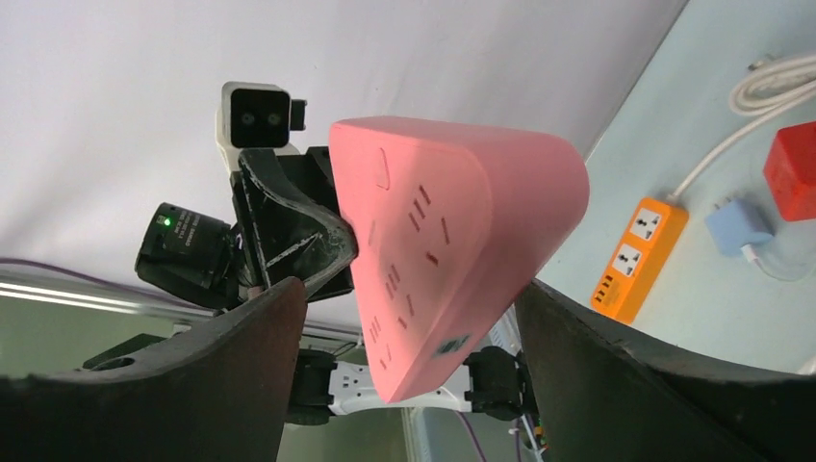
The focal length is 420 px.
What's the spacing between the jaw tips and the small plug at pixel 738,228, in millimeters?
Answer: I'd put it at 412 mm.
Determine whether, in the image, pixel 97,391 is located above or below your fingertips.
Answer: Pixel 97,391 appears below the fingertips in the image.
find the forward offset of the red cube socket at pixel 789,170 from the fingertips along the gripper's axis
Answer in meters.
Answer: Around 0.168 m forward.
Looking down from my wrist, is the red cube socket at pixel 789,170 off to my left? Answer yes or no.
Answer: No.
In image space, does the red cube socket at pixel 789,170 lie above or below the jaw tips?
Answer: In the shot, the red cube socket at pixel 789,170 is above the jaw tips.
